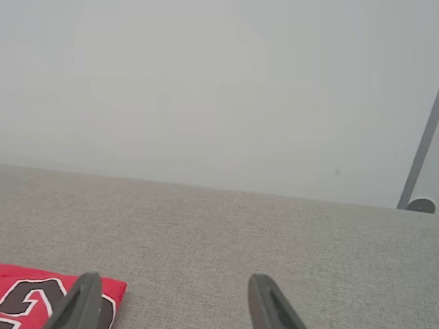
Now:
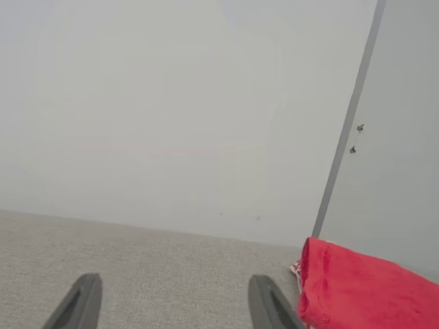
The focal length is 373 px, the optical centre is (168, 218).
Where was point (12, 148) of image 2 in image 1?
[78, 109]
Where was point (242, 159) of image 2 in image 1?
[320, 107]
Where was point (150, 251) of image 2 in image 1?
[208, 215]
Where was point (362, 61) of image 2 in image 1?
out of view
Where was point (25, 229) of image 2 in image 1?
[85, 193]
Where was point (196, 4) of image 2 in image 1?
out of view
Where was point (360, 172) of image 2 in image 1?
out of view
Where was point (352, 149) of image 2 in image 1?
out of view
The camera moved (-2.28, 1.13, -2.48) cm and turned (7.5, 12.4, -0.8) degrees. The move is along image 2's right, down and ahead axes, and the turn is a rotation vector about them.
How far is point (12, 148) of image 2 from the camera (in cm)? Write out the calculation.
In image 1: (78, 109)
Lens distortion: small
Corrected for the turn = (78, 109) rotated by (-7.5, -12.4, 0.8) degrees = (-8, 152)
Shift in x = -8 - 12 = -20 px
Pixels from centre = -8 - 168 = -176 px
Depth = (focal length * move right - pixels from centre * move ahead) / shift = (373 * (-2.28) - (-176) * (-2.48)) / (-20) = (-850.44 - 436.48) / (-20) = -1286.92 / (-20) = 64.3 cm
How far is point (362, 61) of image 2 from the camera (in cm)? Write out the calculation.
In image 1: out of view, so can't triangulate
Depth: about 54.5 cm
